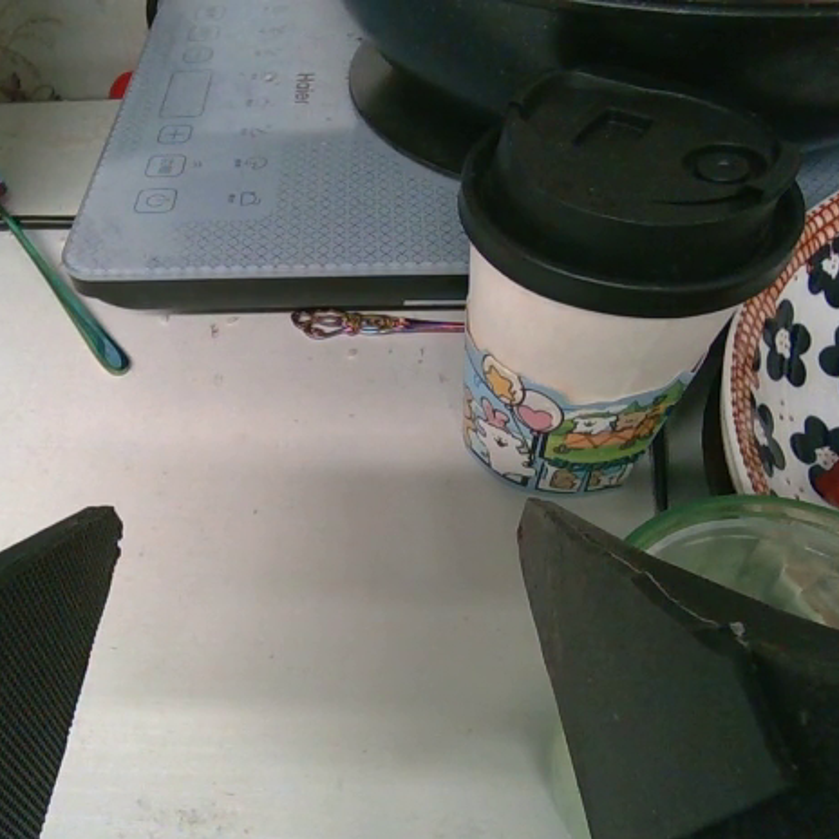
Align with the flowered plate located at 809,344: left or right?

Right

If the hand keeps moving straight where it points, how far until the fingertips are level with the flowered plate located at 809,344? A rough figure will do. Don't use digits.

Nine centimetres

